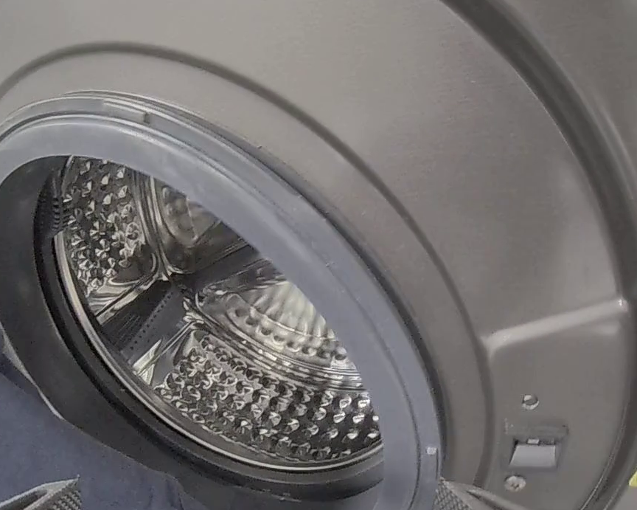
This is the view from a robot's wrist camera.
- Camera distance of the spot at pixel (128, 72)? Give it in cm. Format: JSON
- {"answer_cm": 11}
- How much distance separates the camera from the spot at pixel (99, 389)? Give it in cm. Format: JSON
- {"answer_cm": 31}
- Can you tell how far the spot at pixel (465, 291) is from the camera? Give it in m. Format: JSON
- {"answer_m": 0.11}
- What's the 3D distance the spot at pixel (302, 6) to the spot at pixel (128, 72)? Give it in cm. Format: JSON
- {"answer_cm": 6}
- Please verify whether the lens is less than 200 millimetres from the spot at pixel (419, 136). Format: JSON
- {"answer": true}
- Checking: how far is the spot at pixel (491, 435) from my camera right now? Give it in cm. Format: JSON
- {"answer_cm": 12}
